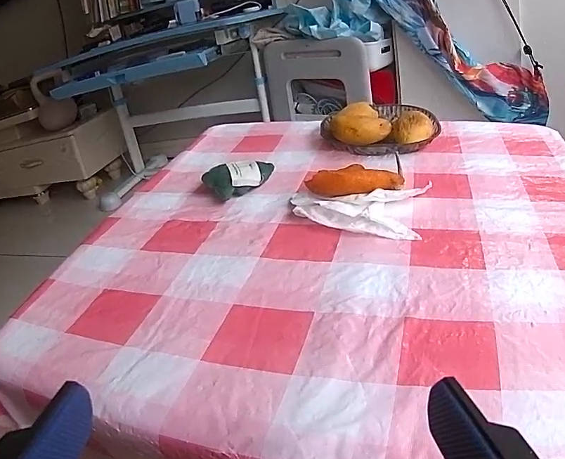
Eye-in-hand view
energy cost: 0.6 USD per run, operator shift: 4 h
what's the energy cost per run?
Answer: 0.6 USD per run
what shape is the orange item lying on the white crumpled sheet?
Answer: It's elongated, with a lumpy, irregular outline.
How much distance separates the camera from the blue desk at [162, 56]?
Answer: 43.9 inches
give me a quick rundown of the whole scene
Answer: A table with a red and white checked cover holds a basket of yellow-orange fruit, an orange item on a crumpled white sheet, and a dark green packet with a white label. Behind it are a blue-topped desk, a light grey plastic stool and some colourful fabric. Two dark gripper tips show at the bottom corners.
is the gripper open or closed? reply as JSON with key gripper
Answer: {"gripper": "open"}
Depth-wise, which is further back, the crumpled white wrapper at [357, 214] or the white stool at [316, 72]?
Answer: The white stool
